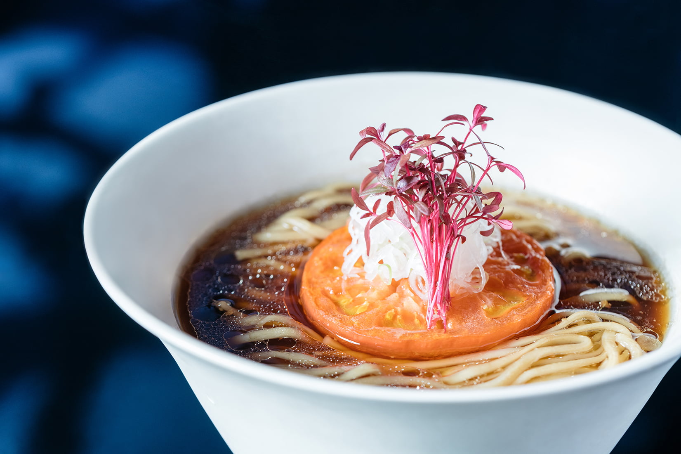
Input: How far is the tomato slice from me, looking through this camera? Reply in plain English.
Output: I'd estimate 293 mm.
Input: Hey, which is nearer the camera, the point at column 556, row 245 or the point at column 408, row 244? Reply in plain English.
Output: That would be the point at column 408, row 244.
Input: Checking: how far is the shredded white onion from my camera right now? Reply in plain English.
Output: Somewhere near 296 mm.
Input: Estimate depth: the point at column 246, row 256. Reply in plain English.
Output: Approximately 338 mm.
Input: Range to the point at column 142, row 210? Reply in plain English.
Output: The depth is 318 mm.
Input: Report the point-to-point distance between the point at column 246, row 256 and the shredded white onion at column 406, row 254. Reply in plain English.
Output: Roughly 66 mm.
